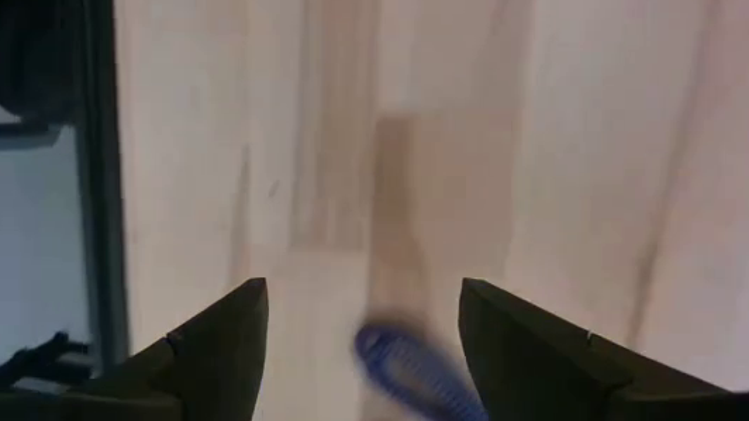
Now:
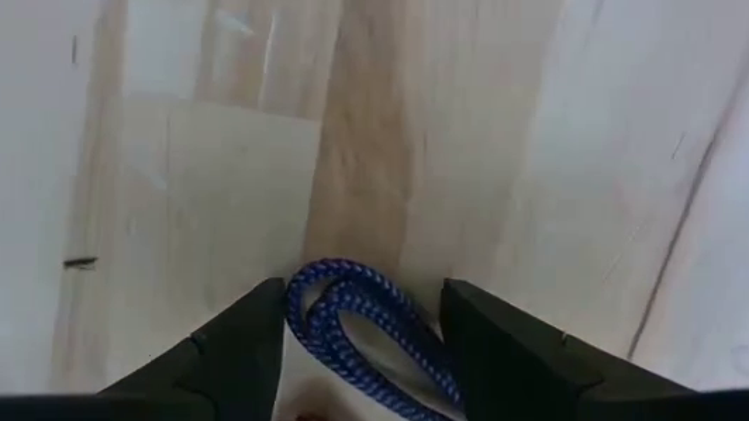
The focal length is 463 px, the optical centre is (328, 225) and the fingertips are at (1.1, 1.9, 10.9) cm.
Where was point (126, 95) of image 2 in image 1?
[251, 243]
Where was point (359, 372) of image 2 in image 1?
[413, 409]
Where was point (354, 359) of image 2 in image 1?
[407, 399]
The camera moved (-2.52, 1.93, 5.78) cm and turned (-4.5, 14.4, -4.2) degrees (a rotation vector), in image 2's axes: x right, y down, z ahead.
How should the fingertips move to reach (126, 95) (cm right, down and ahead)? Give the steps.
Same point in image 1: (251, 243)
Lens distortion: small
Without the rotation = (251, 243) rotated by (4.5, -14.4, 4.2) degrees = (124, 196)
Parallax in y = 196 − 95 = 101 px
Pixels from centre = 196 − 225 = -29 px
Depth = (focal length × move down − pixels from centre × move ahead) / parallax = (463 × 1.93 − (-29) × 5.78) / 101 = (893.59 − (-167.62)) / 101 = 1061.21 / 101 = 10.5 cm
Right of the camera = (x − centre x) × depth / focal length = (126 − 328) × 10.5 / 463 = -4.6 cm
Down from the camera = (y − centre y) × depth / focal length = (95 − 225) × 10.5 / 463 = -2.9 cm
Offset = (right, down, depth) − fingertips = (-4.6, -2.9, 10.5) − (1.1, 1.9, 10.9) = (-5.7, -4.8, -0.4) cm
Between the fingers? no
